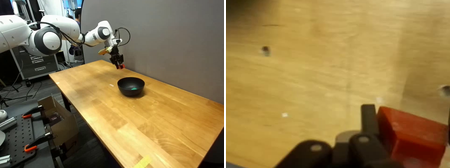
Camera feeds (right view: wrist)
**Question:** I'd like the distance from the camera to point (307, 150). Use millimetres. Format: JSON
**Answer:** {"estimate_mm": 114}

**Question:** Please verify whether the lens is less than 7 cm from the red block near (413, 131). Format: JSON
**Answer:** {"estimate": false}

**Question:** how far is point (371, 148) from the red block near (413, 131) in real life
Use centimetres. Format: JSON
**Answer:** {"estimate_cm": 4.1}

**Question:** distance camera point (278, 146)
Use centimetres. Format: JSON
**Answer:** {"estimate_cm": 32.6}

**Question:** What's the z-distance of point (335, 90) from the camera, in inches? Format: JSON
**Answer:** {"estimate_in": 10.7}

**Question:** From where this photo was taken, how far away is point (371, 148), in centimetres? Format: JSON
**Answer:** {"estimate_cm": 11.6}

